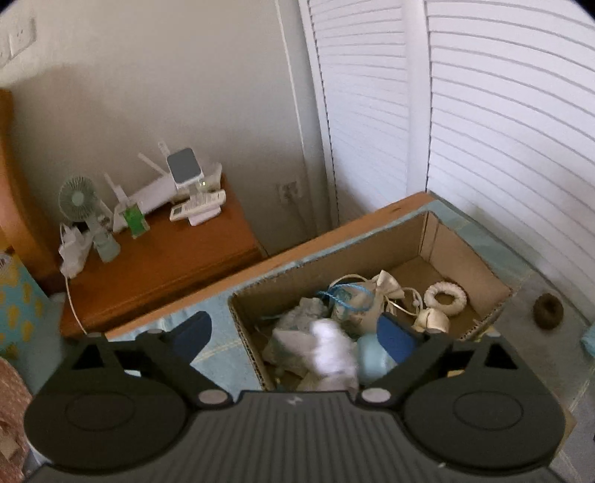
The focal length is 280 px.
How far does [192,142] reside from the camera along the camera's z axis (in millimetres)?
701

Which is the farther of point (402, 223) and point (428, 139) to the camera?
point (428, 139)

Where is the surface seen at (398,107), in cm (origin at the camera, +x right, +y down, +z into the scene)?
(19.9, -27.4, 45.5)

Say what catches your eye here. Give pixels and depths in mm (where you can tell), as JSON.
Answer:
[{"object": "glass table", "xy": [554, 357]}, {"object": "white cloth", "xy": [331, 353], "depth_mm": 196}, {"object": "dark ring", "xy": [547, 310]}, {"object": "box", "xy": [465, 256], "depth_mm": 237}]

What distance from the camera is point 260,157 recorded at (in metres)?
0.818

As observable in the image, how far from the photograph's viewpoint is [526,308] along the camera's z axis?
22.4cm

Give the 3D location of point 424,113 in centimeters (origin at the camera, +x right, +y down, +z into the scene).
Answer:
(20.3, -21.3, 36.0)

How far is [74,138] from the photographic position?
529mm

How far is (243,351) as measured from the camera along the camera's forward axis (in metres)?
0.270

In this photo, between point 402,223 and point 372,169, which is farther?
point 372,169

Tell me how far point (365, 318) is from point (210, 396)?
19.0 centimetres

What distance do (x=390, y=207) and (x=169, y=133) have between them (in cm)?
60.9

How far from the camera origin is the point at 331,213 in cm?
101.3

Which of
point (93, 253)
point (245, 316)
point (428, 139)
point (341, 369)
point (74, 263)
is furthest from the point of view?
point (93, 253)

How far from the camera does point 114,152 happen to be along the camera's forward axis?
24.13 inches

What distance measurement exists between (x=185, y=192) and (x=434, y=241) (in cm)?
56.7

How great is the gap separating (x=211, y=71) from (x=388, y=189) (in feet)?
1.820

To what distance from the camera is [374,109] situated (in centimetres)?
52.5
